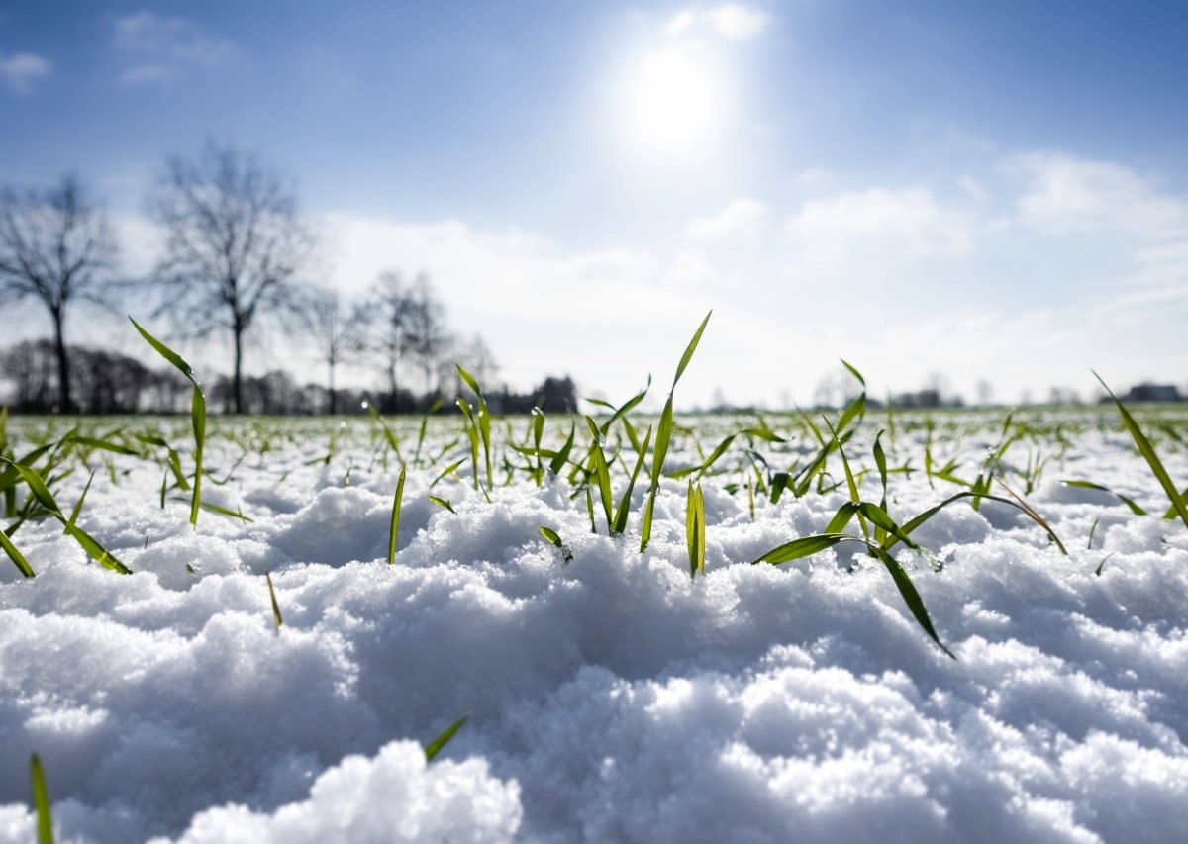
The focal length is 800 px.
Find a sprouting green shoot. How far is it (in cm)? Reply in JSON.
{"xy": [665, 439], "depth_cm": 29.1}
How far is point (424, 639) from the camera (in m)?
0.217
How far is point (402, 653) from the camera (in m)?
0.214
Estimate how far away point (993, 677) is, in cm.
21.2
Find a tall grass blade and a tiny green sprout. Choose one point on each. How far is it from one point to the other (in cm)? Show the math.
Tall grass blade: pixel (195, 414), depth ~ 32.7 cm
Tiny green sprout: pixel (394, 517), depth ~ 28.4 cm
Offset in the image plane ~ 9.9 cm
Depth offset = 32.7 - 28.4 = 4.3 cm
Distance = sqrt(offset in the image plane**2 + depth offset**2) = sqrt(9.9**2 + 4.3**2) = 10.8 cm
